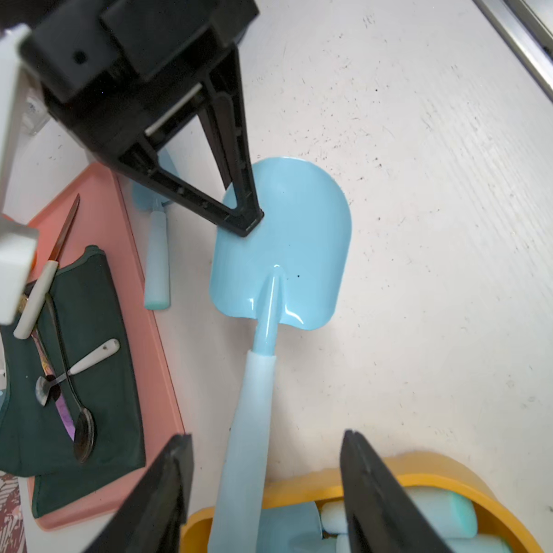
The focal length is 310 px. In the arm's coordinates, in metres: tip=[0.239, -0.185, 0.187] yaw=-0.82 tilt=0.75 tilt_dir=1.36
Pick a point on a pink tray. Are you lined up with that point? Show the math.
Pink tray: pixel (148, 354)
Spot straight below the gripper: (371, 362)
Gap right in the image ≈ -0.240 m
Gap up in the image ≈ -0.005 m (measured parallel to the ground, though from here the point appears above the landing spot)
Image right, in the arm's axes = (cos(yaw), sin(yaw)) = (cos(-0.82), sin(-0.82)) = (0.682, -0.731)
Image up, in the arm's axes = (-sin(yaw), cos(yaw)) = (0.731, 0.682)
Move = gap right · image right + gap up · image up = -0.240 · (0.682, -0.731) + (-0.005) · (0.731, 0.682) = (-0.167, 0.172) m
Target = tip + move = (0.239, -0.185) + (-0.167, 0.172) = (0.072, -0.013) m
Length of the move = √((-0.167)² + 0.172²) = 0.240 m
Lined up (within 0.02 m)? 0.240 ≥ 0.02, so no
